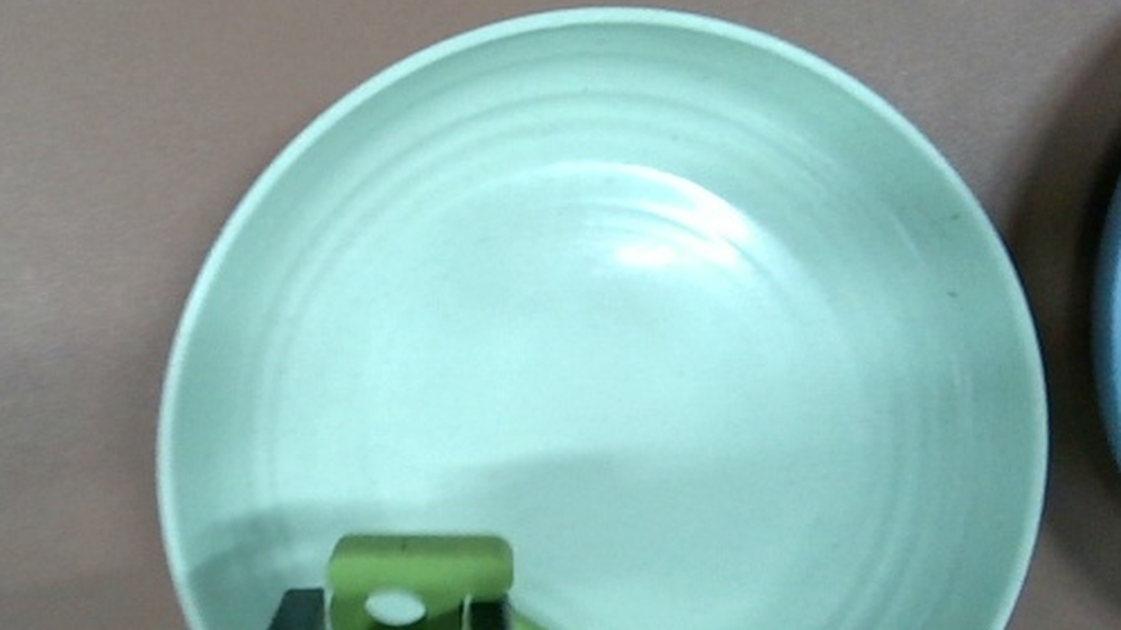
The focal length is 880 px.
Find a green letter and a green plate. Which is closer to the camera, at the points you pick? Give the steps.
Green letter: pixel (422, 595), depth ≈ 15.6 cm
Green plate: pixel (734, 352), depth ≈ 21.2 cm
Depths: 15.6 < 21.2
Closer: green letter
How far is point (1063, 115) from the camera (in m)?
0.217
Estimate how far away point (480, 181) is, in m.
0.204
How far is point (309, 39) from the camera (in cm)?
20.8
